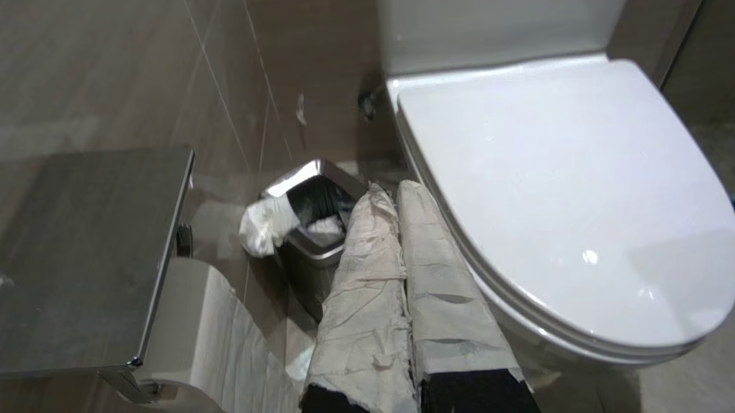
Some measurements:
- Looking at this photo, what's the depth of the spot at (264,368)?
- 0.450 m
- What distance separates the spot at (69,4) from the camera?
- 0.346 m
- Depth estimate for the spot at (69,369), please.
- 0.206 m
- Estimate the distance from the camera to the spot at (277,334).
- 0.865 m
